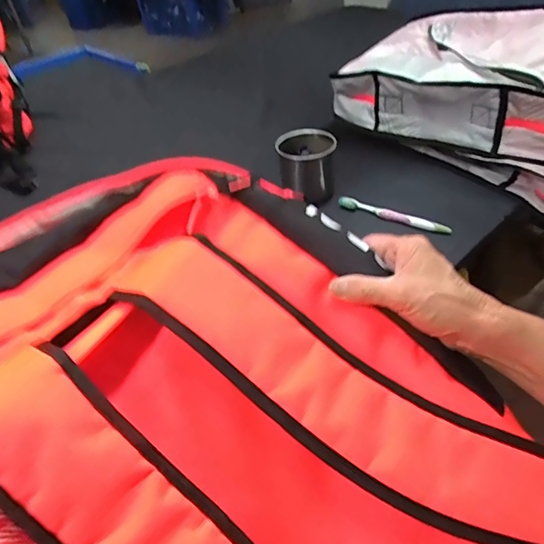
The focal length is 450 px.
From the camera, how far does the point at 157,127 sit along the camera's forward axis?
4.622 feet

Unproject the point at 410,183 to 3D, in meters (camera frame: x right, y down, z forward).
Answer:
(0.266, -0.169, 0.864)

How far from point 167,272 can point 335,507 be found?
22.8cm

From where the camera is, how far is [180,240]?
381mm

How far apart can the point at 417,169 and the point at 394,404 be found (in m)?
0.637

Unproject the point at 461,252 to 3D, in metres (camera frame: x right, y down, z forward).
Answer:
(0.341, -0.035, 0.811)

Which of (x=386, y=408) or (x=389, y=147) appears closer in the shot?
(x=386, y=408)

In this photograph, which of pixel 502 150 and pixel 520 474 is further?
pixel 502 150

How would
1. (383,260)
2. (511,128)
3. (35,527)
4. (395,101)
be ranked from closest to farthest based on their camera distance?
1. (35,527)
2. (383,260)
3. (511,128)
4. (395,101)

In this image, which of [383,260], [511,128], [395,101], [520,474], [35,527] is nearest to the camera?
[35,527]

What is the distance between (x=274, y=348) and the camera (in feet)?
1.145

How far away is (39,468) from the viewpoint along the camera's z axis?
26.8cm

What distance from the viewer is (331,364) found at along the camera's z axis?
0.346m

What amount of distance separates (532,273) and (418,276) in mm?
1006

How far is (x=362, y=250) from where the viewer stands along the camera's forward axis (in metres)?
0.402

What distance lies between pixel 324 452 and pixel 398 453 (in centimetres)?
5.4

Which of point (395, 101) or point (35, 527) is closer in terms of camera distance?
point (35, 527)

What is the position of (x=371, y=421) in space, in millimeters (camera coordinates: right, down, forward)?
(74, 110, 332)

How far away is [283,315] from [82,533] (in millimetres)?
193

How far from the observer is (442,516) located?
30.7cm

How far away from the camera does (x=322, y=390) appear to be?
340mm

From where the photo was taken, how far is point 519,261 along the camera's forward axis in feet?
3.830

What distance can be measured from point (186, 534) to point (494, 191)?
28.49 inches
